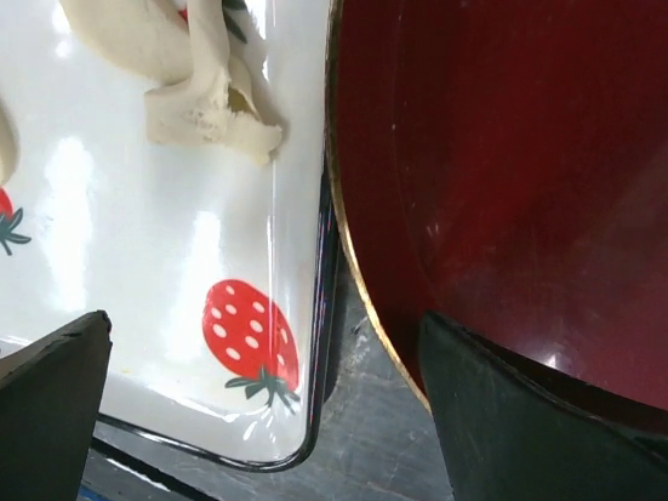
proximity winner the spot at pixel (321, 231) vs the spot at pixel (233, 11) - the spot at pixel (233, 11)
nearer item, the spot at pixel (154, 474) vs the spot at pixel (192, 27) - the spot at pixel (192, 27)
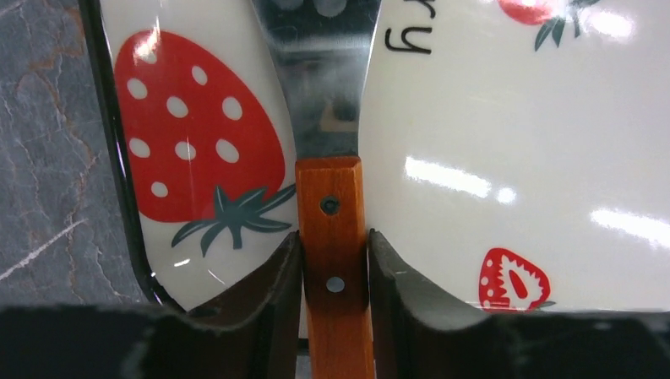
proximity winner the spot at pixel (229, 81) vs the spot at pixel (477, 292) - the spot at pixel (229, 81)
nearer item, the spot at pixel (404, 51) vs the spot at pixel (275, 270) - the spot at pixel (275, 270)
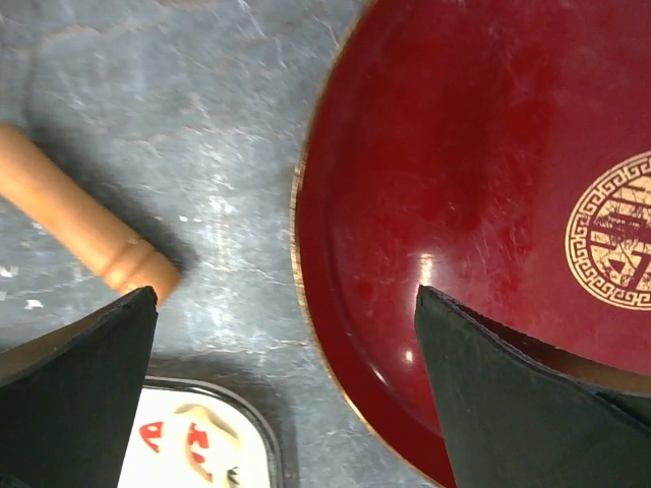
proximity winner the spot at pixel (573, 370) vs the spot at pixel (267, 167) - the spot at pixel (573, 370)
